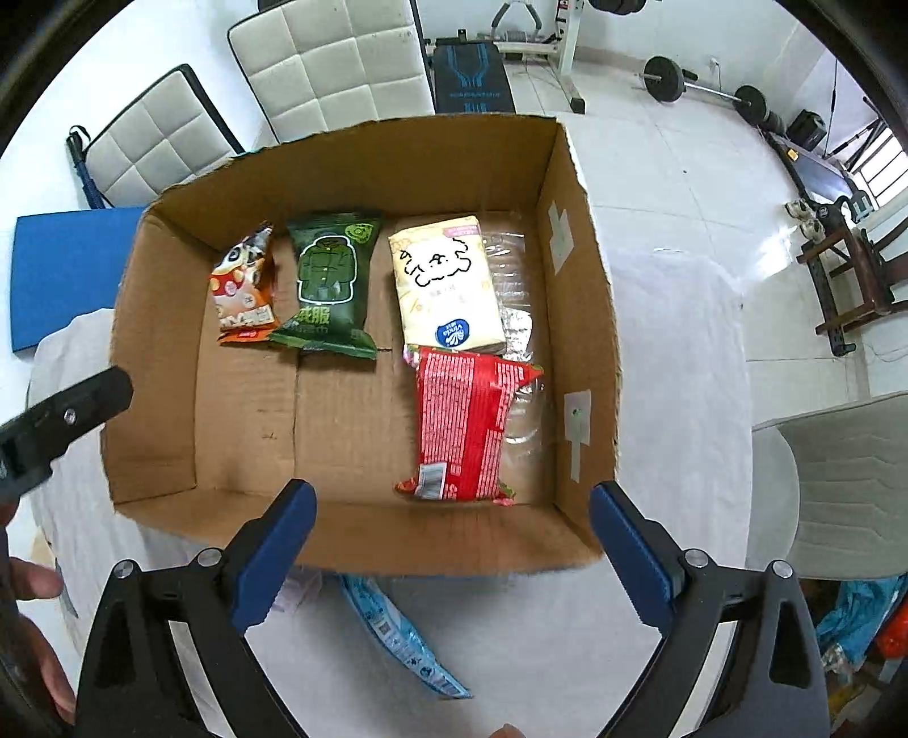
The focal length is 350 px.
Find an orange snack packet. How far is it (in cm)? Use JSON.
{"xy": [242, 290], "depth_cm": 20.8}
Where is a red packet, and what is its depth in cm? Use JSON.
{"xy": [466, 423], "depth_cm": 18.1}
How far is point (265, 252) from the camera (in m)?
0.213
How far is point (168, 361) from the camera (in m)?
0.212
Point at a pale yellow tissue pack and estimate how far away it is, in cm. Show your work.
Pixel: (446, 284)
Opposite edges: (398, 297), (493, 283)
Apparent size = √((493 - 398)² + (297 - 283)²) = 96 px
Physical size ≈ 5.5 cm
Depth = focal length × physical size / apparent size = 350 × 5.5 / 96 = 20.1 cm
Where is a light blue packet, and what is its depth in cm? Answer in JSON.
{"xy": [398, 636], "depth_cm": 19.9}
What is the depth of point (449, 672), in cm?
19.9
